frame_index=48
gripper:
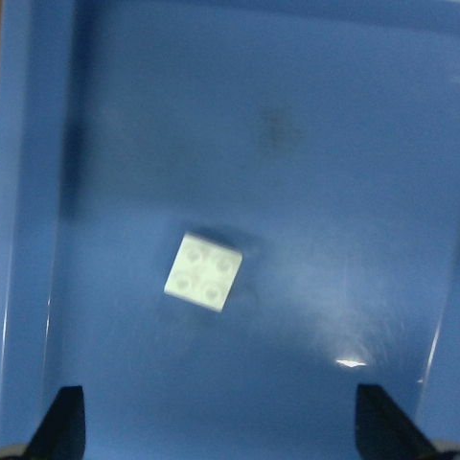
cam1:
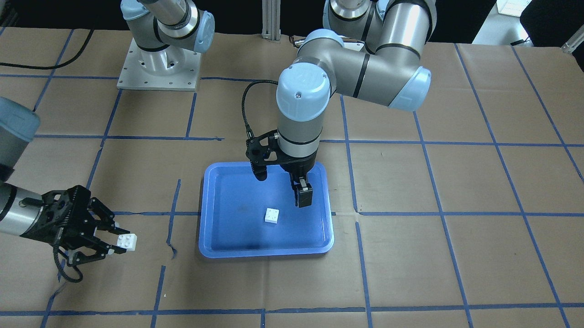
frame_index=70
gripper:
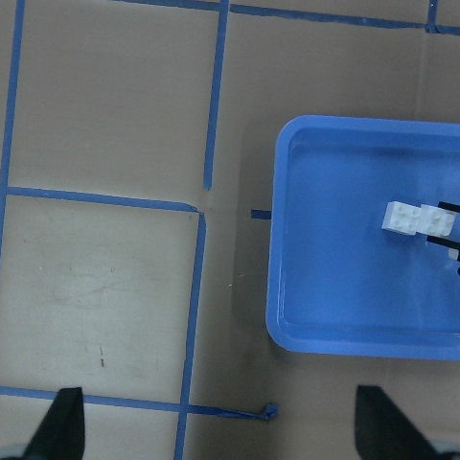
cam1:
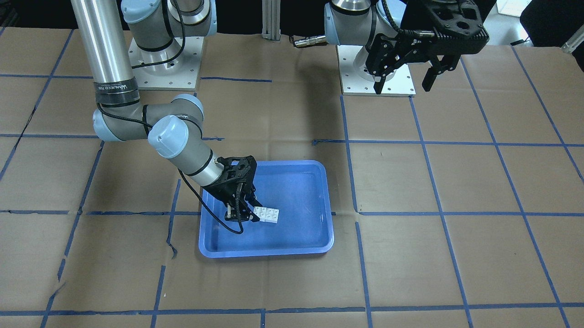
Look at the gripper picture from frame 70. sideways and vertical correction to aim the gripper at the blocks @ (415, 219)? 24.7 cm right, 3.4 cm up
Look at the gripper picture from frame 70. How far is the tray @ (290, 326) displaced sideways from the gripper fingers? 10.8 cm right
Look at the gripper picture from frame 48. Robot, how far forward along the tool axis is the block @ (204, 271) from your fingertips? approx. 10.8 cm
